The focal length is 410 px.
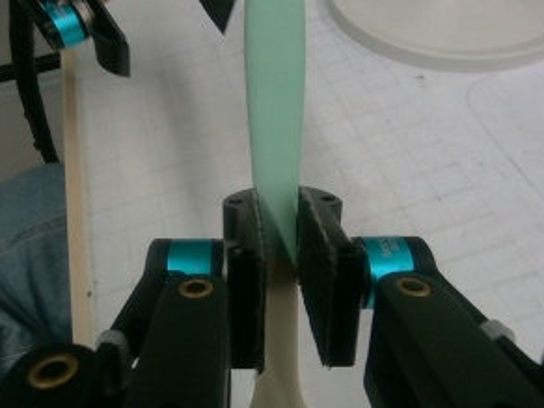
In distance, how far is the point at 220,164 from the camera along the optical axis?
10.77 inches

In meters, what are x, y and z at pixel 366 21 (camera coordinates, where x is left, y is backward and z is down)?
(-0.074, -0.332, -0.146)

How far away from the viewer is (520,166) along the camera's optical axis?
0.264m

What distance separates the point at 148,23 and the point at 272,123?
329mm

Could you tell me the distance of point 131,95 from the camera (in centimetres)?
31.5

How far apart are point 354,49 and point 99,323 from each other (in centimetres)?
27.4

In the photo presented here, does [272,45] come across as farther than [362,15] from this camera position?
No

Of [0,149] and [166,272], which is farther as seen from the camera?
[0,149]

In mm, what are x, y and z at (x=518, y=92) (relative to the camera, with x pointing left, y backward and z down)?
(-171, -298, -78)

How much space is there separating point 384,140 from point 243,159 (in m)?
0.096

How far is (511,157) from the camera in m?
0.268

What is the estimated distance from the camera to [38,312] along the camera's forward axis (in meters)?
0.315

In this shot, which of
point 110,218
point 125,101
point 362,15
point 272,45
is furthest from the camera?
point 362,15

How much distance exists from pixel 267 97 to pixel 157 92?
246mm

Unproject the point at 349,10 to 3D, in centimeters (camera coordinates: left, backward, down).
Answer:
(-6.3, -34.1, -16.0)

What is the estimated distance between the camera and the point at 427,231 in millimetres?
241

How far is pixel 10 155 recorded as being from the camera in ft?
3.643

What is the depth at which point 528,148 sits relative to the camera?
0.890 ft

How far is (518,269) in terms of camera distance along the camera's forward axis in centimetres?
22.8

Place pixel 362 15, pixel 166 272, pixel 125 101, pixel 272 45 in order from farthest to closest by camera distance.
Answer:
1. pixel 362 15
2. pixel 125 101
3. pixel 272 45
4. pixel 166 272

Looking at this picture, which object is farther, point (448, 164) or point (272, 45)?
point (448, 164)

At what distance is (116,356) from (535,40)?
35.9cm

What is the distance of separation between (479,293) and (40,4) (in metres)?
0.244
